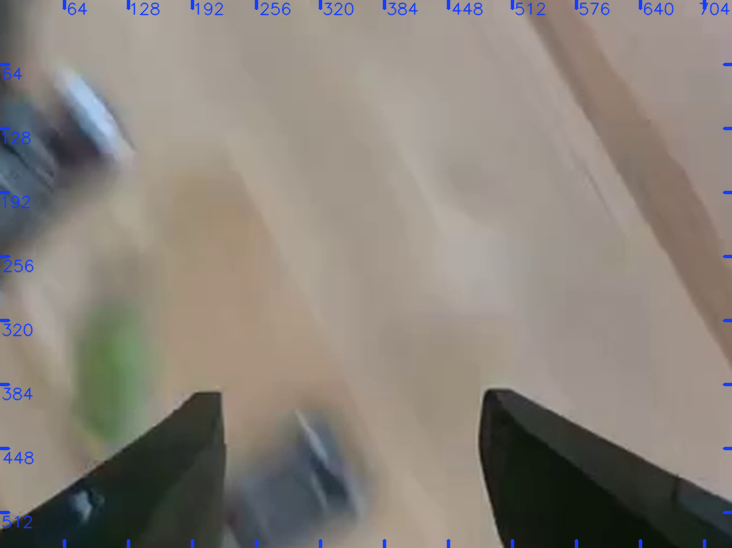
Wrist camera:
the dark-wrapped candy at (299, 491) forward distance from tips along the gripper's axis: 6.6 centimeters.
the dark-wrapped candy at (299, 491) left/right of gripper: Left.
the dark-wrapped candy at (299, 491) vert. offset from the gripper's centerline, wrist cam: 5.9 centimeters down.
